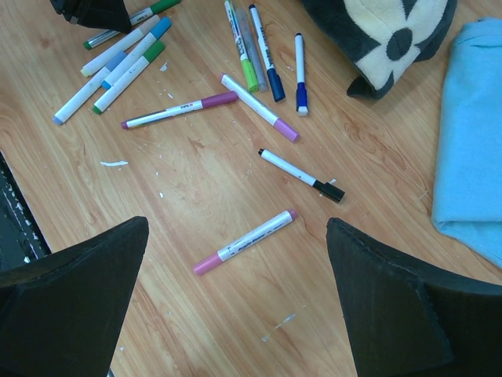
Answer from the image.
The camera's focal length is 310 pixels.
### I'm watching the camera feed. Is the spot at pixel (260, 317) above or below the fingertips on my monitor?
below

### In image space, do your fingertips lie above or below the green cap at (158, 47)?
below

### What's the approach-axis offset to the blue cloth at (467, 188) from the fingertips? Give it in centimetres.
around 11.3 cm

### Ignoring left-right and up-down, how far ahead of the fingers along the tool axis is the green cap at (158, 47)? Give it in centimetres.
around 30.4 cm

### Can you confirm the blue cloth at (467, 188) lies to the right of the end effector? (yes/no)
yes

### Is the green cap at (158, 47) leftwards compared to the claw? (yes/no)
yes

